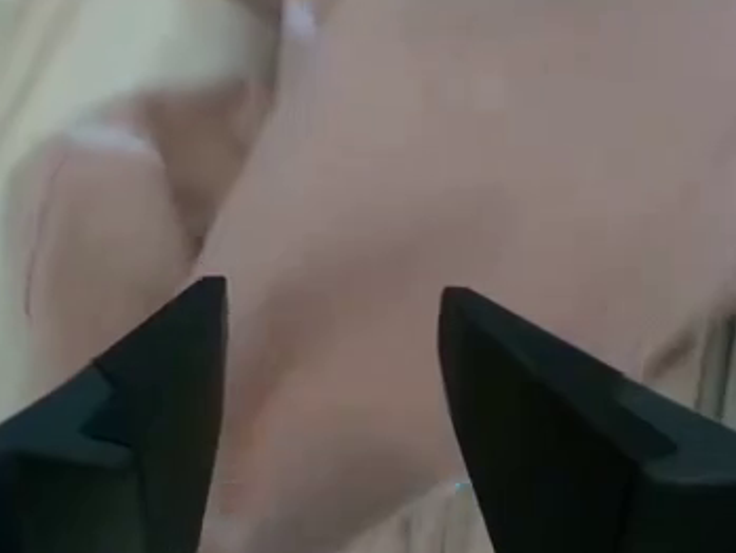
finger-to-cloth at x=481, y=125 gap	8.1 cm.
